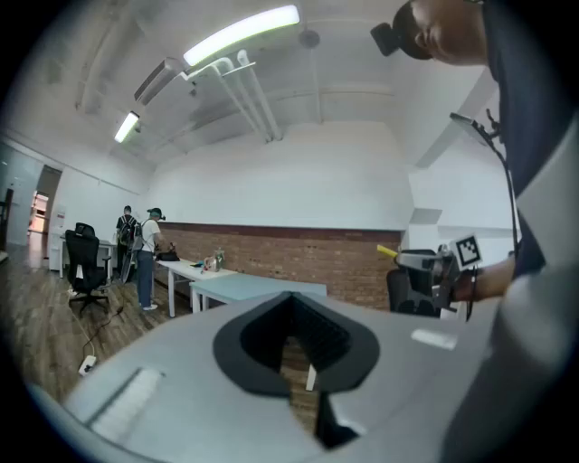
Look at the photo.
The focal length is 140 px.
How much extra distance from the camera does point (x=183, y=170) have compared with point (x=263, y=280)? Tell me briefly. Around 0.85 m deeper.
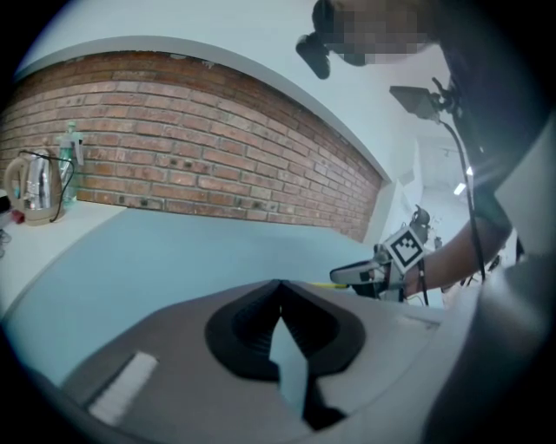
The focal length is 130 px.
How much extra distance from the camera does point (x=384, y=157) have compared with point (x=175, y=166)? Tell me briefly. Around 0.52 m deeper.
